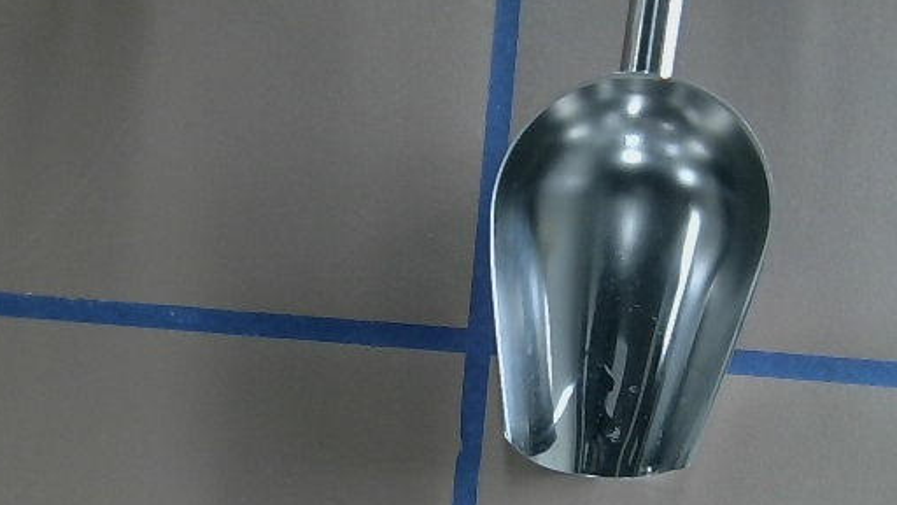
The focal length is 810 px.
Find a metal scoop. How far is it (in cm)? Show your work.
Location: (629, 288)
Edges: (493, 202), (770, 211)
Span in the image = √((770 − 493)² + (211 − 202)²) = 277 px
Actual span ≈ 9.5 cm
Depth = focal length × actual span ÷ span in the image = 810 × 9.5 ÷ 277 = 27.8 cm
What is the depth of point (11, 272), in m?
0.339
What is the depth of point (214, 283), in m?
0.334
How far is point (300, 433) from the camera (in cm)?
33.0
